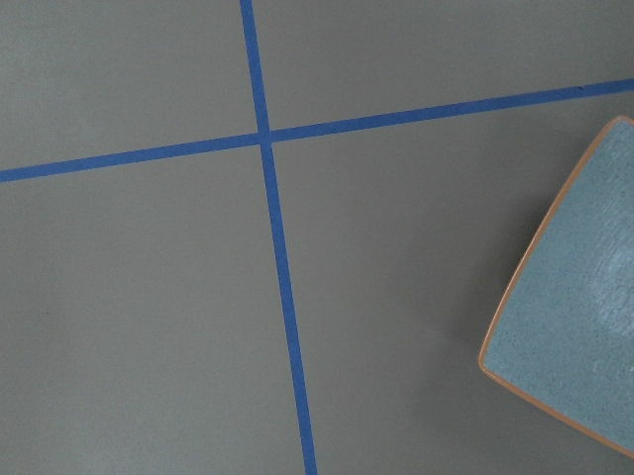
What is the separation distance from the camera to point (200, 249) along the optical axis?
397 millimetres

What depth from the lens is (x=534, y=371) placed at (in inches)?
12.93

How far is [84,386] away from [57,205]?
0.16 meters

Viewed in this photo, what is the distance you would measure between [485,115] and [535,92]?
45mm

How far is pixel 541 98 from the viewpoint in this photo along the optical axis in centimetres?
38.6

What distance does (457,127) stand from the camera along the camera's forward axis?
389mm

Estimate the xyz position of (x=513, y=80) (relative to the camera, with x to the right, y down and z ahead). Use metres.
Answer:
(0.165, -0.134, 0.387)

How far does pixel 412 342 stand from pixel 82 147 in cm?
33.1

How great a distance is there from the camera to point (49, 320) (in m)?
0.40

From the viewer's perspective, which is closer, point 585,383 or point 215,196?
point 585,383

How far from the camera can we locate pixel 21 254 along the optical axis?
0.40 meters

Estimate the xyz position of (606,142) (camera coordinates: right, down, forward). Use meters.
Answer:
(0.202, -0.067, 0.319)

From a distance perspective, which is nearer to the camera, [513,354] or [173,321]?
[513,354]

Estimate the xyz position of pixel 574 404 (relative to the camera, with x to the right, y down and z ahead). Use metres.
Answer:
(0.184, 0.118, 0.328)

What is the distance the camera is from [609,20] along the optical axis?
38.3 cm

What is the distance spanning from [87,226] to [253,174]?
151 mm

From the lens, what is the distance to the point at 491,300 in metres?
0.39

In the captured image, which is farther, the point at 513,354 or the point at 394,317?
the point at 394,317

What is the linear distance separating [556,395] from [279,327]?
21.7 centimetres

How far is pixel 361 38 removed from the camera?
0.39 meters
